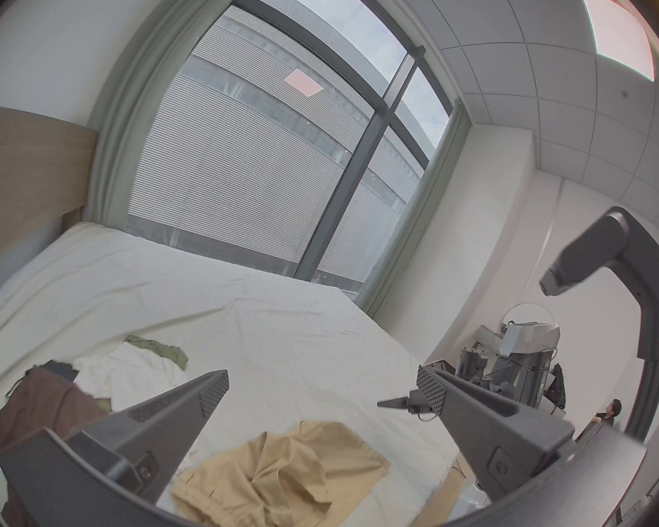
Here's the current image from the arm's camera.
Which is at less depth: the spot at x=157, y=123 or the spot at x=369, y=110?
spot at x=157, y=123

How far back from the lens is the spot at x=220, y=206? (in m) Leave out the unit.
1.19

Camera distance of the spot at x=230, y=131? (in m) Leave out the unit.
1.04

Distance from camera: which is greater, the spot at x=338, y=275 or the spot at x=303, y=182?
spot at x=338, y=275

